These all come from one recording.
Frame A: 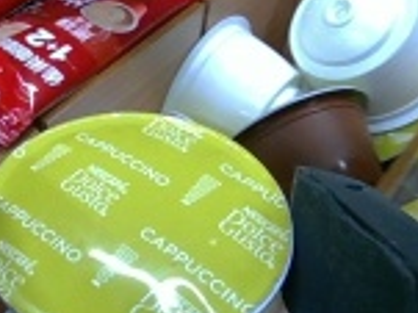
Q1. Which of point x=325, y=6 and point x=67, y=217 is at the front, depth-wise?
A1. Going with point x=67, y=217.

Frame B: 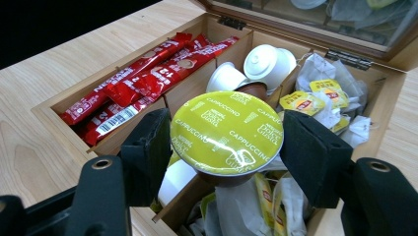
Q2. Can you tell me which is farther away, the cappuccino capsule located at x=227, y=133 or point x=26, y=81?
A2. Point x=26, y=81 is further away.

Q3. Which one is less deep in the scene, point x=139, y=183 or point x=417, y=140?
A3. The nearer one is point x=139, y=183.

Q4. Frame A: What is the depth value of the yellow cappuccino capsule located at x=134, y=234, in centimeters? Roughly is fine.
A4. Around 8cm.

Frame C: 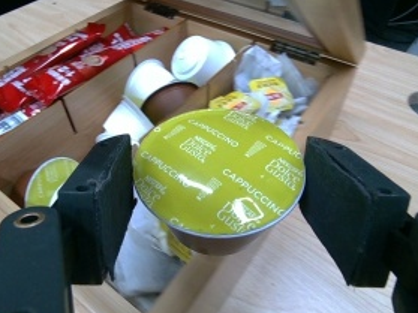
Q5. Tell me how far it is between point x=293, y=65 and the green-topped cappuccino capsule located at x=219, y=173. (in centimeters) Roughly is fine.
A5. Best guess: 19cm.

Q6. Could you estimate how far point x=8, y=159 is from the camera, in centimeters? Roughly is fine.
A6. The depth is 20cm.

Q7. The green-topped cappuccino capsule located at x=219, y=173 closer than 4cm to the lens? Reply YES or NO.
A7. NO

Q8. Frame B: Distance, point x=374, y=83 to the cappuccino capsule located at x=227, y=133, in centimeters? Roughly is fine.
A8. Looks like 18cm.

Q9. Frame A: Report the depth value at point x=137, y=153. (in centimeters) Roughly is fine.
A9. Its depth is about 10cm.

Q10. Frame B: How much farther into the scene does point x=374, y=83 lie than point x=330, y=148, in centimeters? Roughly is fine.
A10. 12cm farther.

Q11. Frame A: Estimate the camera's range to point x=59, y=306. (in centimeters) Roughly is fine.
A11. It's about 8cm away.

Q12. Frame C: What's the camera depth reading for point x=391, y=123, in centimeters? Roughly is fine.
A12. 31cm from the camera.

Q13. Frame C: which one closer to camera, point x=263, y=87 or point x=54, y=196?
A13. Point x=54, y=196 is closer.

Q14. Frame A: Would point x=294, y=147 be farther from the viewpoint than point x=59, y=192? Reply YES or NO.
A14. YES

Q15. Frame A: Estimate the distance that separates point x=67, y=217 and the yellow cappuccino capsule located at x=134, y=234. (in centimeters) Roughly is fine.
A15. Somewhere around 1cm.

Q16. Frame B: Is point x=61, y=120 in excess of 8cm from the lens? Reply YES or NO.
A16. YES

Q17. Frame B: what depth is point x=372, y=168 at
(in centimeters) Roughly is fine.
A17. 6cm from the camera.

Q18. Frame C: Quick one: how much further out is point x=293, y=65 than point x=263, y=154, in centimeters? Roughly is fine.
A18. Around 16cm, I think.

